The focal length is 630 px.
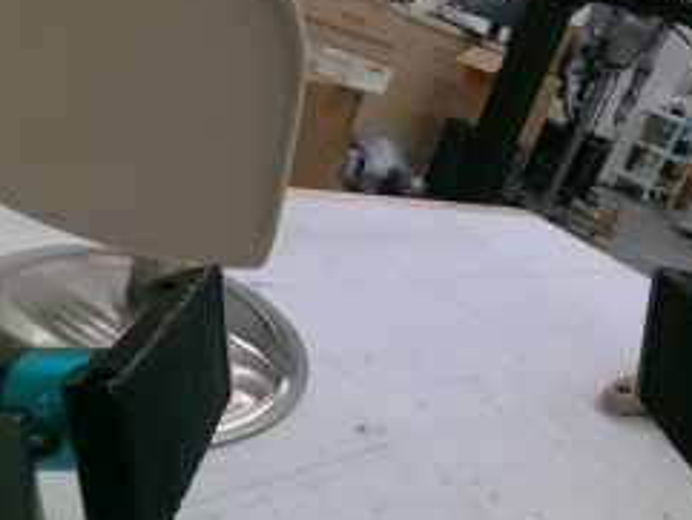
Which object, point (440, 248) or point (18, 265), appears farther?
point (440, 248)

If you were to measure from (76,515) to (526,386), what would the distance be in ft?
0.791

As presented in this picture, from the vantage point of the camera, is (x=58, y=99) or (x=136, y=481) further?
(x=58, y=99)

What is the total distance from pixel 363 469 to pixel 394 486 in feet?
0.045

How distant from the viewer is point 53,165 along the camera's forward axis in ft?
0.640

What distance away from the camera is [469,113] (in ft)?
10.663

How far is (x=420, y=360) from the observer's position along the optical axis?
332 mm

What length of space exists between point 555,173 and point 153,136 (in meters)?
3.578

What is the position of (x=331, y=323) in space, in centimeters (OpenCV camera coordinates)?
(-0.7, 3.4, 33.7)

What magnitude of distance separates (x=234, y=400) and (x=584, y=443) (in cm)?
17.9

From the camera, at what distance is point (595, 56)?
334.0cm

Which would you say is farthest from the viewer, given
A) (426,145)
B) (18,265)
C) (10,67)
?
(426,145)

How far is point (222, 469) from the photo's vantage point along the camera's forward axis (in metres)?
0.216

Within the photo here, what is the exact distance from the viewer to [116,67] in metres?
0.193

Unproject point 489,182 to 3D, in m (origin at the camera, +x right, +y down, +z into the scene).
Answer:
(0.357, -0.191, 1.536)

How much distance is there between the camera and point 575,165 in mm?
3816

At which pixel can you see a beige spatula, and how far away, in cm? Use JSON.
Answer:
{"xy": [124, 93], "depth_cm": 19.6}

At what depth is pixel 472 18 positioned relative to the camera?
11.728 ft
